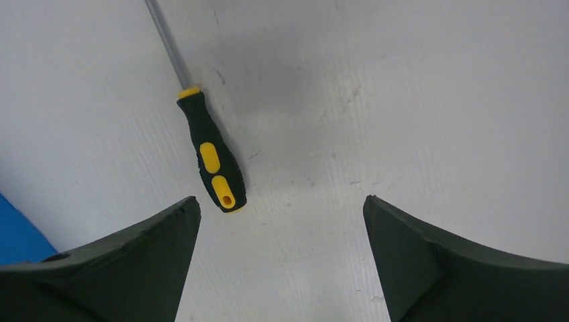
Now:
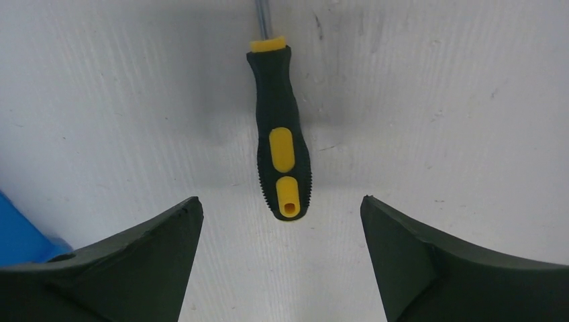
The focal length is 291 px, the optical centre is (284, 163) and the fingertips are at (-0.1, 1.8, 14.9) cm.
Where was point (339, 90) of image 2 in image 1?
[246, 113]
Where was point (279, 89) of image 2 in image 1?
[199, 118]
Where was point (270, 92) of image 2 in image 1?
[194, 121]
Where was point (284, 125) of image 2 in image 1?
[207, 140]
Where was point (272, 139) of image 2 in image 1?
[202, 151]
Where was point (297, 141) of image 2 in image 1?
[219, 150]
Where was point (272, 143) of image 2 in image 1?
[202, 154]
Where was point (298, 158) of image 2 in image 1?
[222, 162]
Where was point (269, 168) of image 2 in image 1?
[205, 172]
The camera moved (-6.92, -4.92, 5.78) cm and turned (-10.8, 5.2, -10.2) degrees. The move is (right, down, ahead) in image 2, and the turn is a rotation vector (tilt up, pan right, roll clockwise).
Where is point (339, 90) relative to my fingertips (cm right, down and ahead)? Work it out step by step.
Match in image 1: (246, 113)
Lens distortion: small
Corrected for the turn = (246, 113) rotated by (10.8, -5.2, 10.2) degrees = (231, 44)
Shift in x = 231 - 339 = -108 px
Pixels from centre = 231 - 284 = -53 px
Depth = (focal length × move right - pixels from centre × move ahead) / shift = (291 × (-6.92) - (-53) × 5.78) / (-108) = (-2013.72 - (-306.34)) / (-108) = -1707.38 / (-108) = 15.8 cm
Right of the camera = (x - centre x) × depth / focal length = (339 - 284) × 15.8 / 291 = 3.0 cm
Down from the camera = (y - centre y) × depth / focal length = (90 - 163) × 15.8 / 291 = -4.0 cm
From the fingertips = (right, down, depth) - fingertips = (3.0, -4.0, 15.8) - (-0.1, 1.8, 14.9) = (3.1, -5.8, 0.9) cm
Is that point where the fingertips would close? no
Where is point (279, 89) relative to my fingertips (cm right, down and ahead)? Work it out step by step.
Match in image 1: (199, 118)
Lens distortion: small
Corrected for the turn = (199, 118) rotated by (10.8, -5.2, 10.2) degrees = (179, 39)
Shift in x = 179 - 279 = -100 px
Pixels from centre = 179 - 284 = -105 px
Depth = (focal length × move right - pixels from centre × move ahead) / shift = (291 × (-6.92) - (-105) × 5.78) / (-100) = (-2013.72 - (-606.9)) / (-100) = -1406.82 / (-100) = 14.1 cm
Right of the camera = (x - centre x) × depth / focal length = (279 - 284) × 14.1 / 291 = -0.2 cm
Down from the camera = (y - centre y) × depth / focal length = (89 - 163) × 14.1 / 291 = -3.6 cm
From the fingertips = (right, down, depth) - fingertips = (-0.2, -3.6, 14.1) - (-0.1, 1.8, 14.9) = (-0.1, -5.4, -0.8) cm
Is that point where the fingertips would close? no
